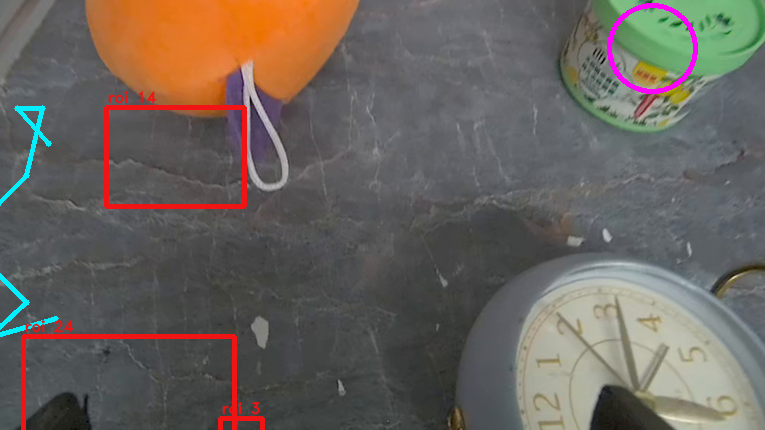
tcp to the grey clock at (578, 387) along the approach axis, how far 31mm
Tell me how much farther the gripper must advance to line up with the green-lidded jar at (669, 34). 134mm
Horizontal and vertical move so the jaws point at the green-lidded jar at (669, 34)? 130mm right, 32mm up
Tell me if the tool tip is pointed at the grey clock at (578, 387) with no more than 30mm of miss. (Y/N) N
